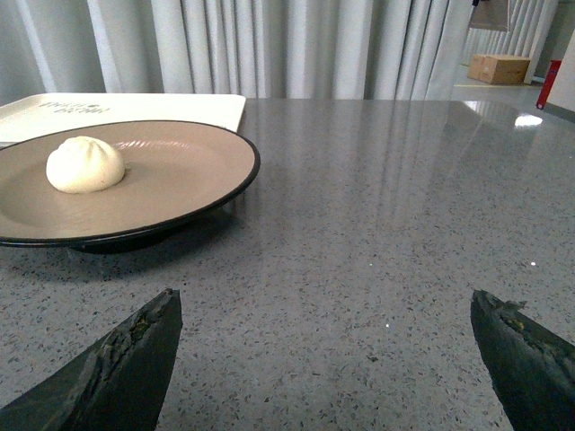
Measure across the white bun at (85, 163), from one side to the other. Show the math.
Physical size ≈ 4.6 cm
Edge pixels: (85, 136), (85, 192)
Apparent size = 192 − 136 = 56 px
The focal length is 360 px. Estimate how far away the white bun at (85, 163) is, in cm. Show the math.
Depth = focal length × physical size / apparent size = 360 × 4.6 / 56 = 29.6 cm
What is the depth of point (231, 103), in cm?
62.0
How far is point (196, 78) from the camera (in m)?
0.690
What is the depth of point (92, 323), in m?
0.201
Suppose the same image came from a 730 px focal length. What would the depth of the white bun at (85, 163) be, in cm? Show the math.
Depth = focal length × physical size / apparent size = 730 × 4.6 / 56 = 60.0 cm
